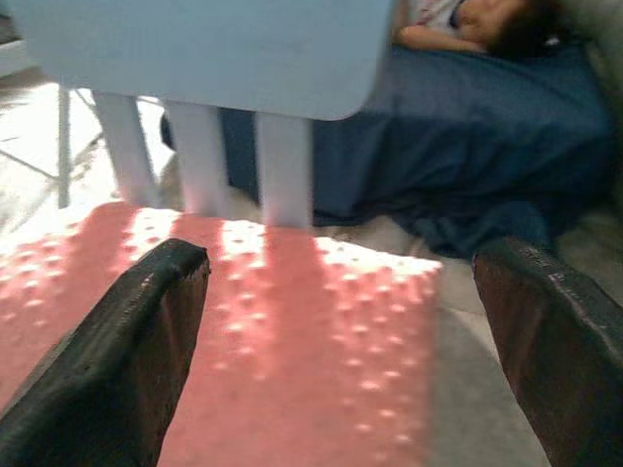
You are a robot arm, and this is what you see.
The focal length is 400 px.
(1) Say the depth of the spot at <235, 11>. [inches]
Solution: 10.6 inches
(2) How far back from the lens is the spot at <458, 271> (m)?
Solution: 0.752 meters
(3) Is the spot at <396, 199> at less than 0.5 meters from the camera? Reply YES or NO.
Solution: NO
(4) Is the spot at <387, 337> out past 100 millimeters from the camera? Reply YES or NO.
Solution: YES
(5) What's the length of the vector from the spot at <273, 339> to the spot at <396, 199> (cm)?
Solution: 63.1 centimeters
